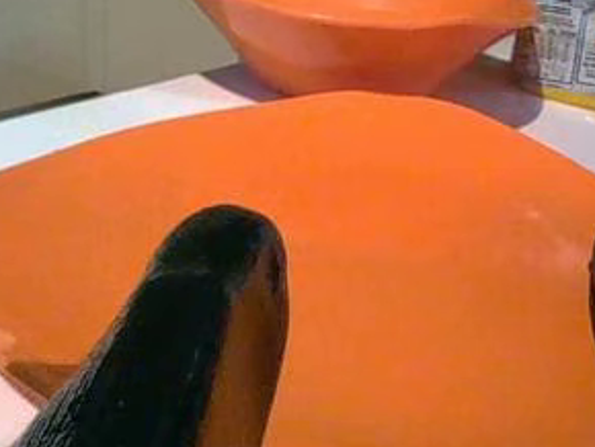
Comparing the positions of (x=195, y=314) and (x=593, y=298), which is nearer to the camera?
(x=195, y=314)

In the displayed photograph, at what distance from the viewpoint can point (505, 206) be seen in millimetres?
305

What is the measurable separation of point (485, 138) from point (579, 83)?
136 millimetres

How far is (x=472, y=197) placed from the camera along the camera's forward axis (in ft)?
1.019

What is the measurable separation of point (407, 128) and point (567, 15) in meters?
0.153

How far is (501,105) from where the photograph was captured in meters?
0.434

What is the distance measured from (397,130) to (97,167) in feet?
0.415

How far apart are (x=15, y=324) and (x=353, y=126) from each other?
183 mm

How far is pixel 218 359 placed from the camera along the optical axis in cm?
7.0

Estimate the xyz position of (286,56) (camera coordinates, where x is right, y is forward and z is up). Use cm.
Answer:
(-0.5, 37.1, 7.5)

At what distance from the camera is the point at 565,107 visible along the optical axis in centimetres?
44.5

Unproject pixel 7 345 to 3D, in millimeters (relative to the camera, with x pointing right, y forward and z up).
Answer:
(-61, 183, -26)

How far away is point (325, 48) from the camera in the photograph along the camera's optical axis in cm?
35.4

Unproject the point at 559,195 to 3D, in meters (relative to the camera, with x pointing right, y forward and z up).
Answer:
(0.099, 0.309, 0.010)

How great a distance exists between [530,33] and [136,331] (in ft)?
1.379

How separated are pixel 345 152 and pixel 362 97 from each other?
36 mm

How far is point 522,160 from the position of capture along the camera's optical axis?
327mm

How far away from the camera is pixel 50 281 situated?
0.221 m

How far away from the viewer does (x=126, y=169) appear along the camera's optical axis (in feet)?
0.932
